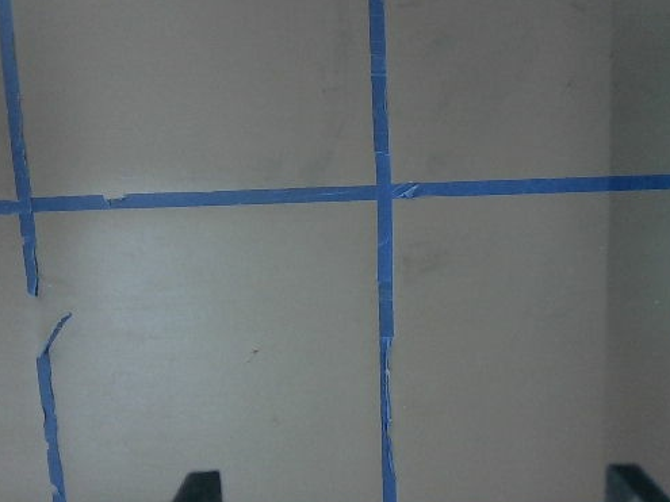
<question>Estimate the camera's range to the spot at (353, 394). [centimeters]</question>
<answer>45.0 centimeters</answer>
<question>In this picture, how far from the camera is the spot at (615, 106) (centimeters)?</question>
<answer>40.4 centimeters</answer>
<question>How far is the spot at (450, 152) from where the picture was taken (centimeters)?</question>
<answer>41.6 centimeters</answer>
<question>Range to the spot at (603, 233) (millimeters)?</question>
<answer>419 millimeters</answer>
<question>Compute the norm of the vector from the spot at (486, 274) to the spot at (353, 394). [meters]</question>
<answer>0.128 meters</answer>
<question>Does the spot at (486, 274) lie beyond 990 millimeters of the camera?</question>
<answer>Nope</answer>
